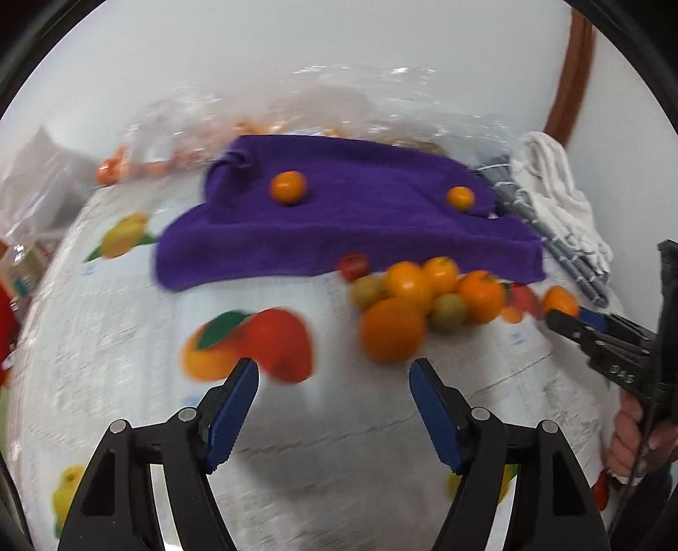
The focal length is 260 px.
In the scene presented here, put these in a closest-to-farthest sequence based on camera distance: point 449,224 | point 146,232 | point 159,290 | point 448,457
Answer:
1. point 448,457
2. point 159,290
3. point 146,232
4. point 449,224

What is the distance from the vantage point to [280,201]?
0.225 m

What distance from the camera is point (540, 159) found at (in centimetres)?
30.1

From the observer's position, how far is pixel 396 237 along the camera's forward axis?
182 millimetres

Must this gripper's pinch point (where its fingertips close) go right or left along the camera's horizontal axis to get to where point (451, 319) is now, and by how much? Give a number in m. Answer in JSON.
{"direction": "right", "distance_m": 0.079}

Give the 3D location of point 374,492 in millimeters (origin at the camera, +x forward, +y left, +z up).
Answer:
(105, -20, -102)

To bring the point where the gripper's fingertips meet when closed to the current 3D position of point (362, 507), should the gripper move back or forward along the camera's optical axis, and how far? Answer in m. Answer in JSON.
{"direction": "back", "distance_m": 0.032}

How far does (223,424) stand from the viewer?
71 mm

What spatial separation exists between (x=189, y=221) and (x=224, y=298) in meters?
0.060

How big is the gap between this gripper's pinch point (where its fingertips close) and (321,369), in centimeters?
2.0

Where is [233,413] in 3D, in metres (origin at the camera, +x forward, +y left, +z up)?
(0.080, 0.036, -0.042)

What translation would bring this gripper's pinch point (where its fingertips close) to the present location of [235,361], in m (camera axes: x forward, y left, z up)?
(0.010, 0.057, -0.004)

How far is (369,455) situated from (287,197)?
0.692ft

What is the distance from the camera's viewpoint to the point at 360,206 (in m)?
0.253

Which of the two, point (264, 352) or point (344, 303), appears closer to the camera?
point (264, 352)

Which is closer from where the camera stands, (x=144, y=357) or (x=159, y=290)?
(x=144, y=357)

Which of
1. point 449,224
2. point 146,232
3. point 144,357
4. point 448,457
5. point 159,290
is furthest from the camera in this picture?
point 449,224

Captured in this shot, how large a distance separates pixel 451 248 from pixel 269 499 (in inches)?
8.47

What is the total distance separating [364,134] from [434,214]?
0.163 meters

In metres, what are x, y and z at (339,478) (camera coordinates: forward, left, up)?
(0.108, -0.002, -0.094)

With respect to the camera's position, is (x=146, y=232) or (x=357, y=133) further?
(x=357, y=133)

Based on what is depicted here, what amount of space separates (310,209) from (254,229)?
0.295ft

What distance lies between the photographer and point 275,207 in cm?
22.7

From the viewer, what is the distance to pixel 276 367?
143 mm

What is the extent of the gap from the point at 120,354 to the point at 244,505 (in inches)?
4.69

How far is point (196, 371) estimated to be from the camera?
5.16 inches

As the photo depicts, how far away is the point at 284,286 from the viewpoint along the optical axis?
0.181 metres
